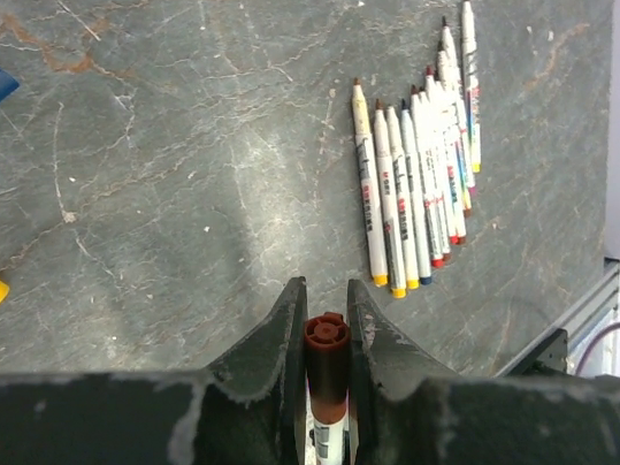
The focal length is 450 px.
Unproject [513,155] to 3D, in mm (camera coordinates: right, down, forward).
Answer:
(191, -72, 410)

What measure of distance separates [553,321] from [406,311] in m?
0.293

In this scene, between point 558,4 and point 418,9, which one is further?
point 558,4

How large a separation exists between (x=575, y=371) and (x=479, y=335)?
26.9cm

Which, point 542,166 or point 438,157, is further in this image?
point 542,166

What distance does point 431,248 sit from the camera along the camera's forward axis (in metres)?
0.332

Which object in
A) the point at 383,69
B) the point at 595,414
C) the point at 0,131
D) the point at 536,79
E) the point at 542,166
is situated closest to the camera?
the point at 595,414

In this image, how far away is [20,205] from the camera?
17.4cm

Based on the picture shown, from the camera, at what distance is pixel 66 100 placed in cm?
17.8

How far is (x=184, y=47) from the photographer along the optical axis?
205 mm

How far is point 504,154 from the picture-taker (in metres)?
0.398

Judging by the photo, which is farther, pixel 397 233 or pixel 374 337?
pixel 397 233

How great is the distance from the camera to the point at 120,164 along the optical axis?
19.4 centimetres

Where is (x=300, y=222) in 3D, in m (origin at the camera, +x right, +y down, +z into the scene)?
(-0.005, -0.006, 0.259)

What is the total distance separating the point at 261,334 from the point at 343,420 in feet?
0.182

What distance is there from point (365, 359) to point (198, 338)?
0.532ft

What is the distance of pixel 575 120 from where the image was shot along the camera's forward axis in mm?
494

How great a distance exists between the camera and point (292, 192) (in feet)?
0.829

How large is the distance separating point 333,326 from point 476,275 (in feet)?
1.033

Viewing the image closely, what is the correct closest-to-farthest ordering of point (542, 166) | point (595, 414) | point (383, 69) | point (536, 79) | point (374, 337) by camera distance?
1. point (595, 414)
2. point (374, 337)
3. point (383, 69)
4. point (536, 79)
5. point (542, 166)

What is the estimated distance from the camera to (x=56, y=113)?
0.581 ft

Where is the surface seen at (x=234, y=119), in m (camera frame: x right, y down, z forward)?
(-0.037, -0.056, 0.225)

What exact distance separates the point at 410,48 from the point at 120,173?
0.683 feet
